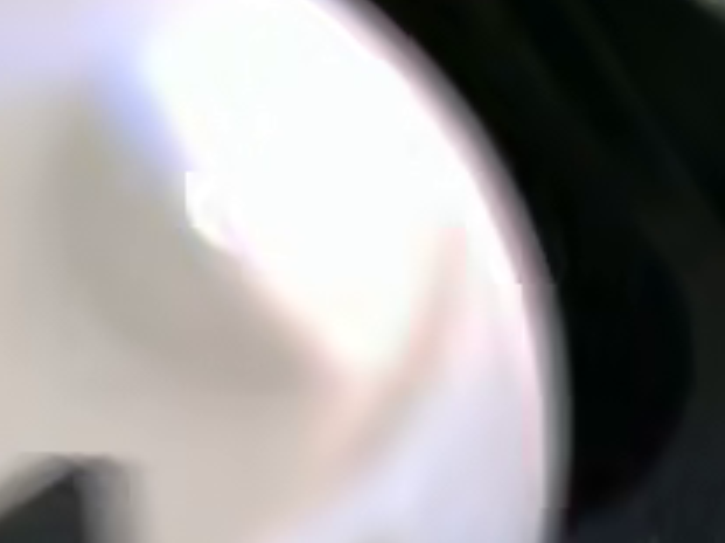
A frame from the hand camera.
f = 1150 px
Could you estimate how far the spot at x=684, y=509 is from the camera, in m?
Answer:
0.174
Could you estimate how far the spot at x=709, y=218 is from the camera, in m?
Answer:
0.165
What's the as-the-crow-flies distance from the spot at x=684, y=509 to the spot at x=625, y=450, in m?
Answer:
0.014
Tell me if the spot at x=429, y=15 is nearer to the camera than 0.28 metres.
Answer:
Yes.
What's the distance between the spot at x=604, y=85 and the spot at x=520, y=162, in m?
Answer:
0.017
